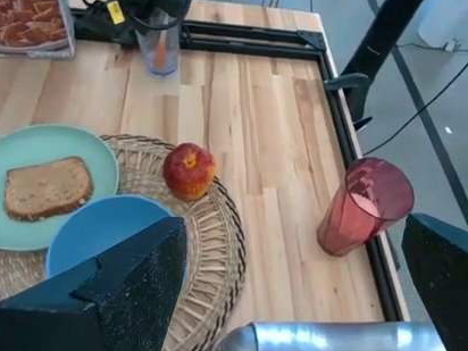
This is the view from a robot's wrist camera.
For the toast slice to get to the cup, it must be dragged across the image to the right.
Horizontal move in the image needed to bring the teal plate at pixel (39, 144) to the cup: right.
Vertical direction of the cup from the teal plate at pixel (39, 144) in the frame: down
